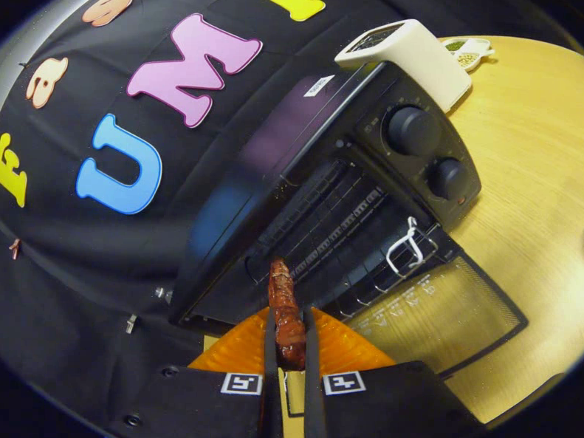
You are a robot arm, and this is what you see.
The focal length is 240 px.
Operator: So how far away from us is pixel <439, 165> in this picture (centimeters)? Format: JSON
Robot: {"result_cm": 15.5}
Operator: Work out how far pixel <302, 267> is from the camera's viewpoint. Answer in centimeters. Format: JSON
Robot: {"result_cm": 32.6}
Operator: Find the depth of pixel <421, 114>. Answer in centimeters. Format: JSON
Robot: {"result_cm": 12.1}
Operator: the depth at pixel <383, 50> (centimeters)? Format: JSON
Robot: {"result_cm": 20.4}
